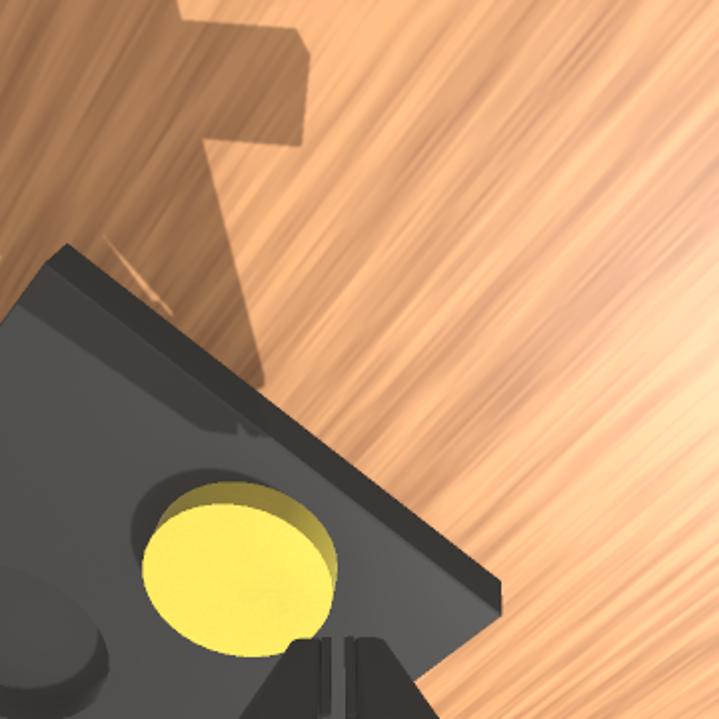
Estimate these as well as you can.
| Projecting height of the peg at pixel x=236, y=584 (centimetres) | 0.8 cm |
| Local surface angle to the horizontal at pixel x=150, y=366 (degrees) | 0 deg |
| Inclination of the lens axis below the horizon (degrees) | 63 deg |
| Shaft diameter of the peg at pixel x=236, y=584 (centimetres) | 4.3 cm |
